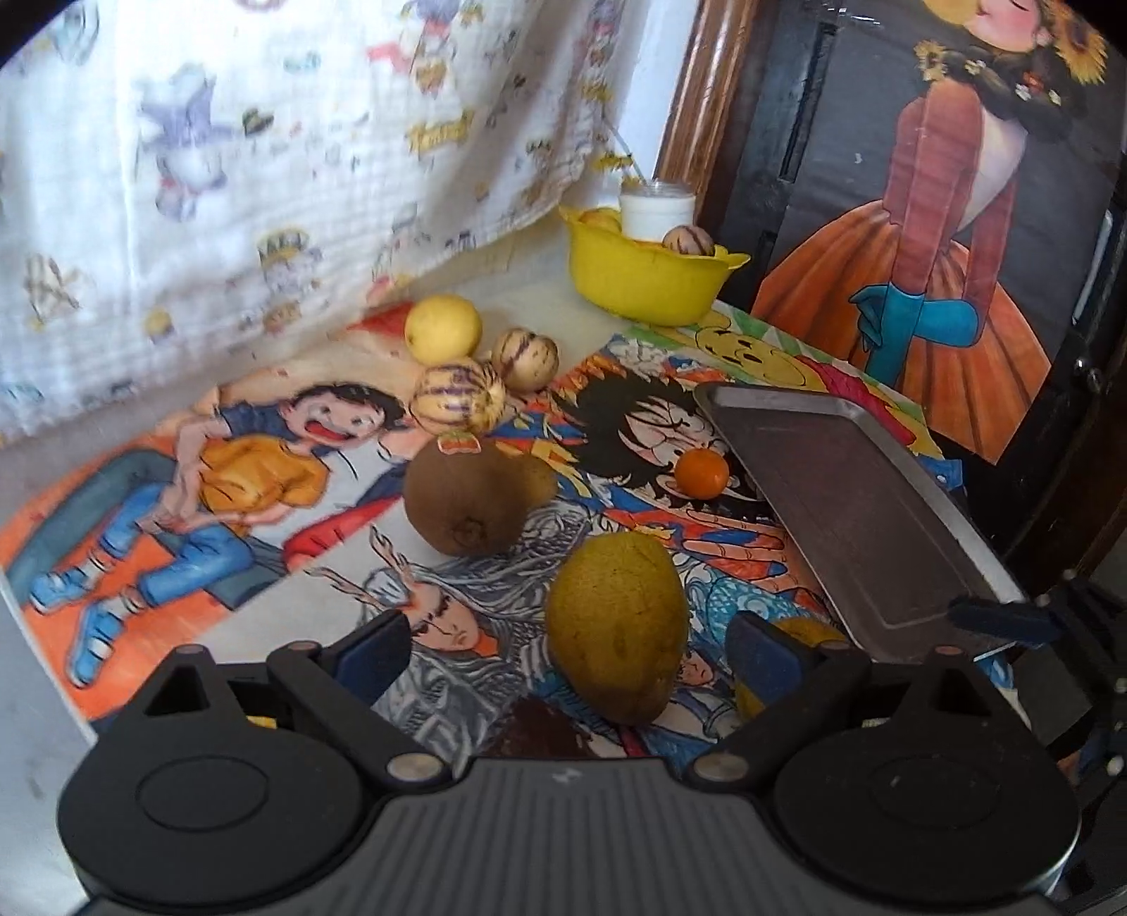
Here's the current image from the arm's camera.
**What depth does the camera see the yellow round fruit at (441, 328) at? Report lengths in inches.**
14.0 inches.

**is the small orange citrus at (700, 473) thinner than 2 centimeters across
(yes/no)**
No.

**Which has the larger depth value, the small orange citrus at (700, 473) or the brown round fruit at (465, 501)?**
The small orange citrus.

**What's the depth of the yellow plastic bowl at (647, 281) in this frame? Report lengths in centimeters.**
50.1 centimeters.

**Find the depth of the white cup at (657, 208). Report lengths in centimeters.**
48.0 centimeters.

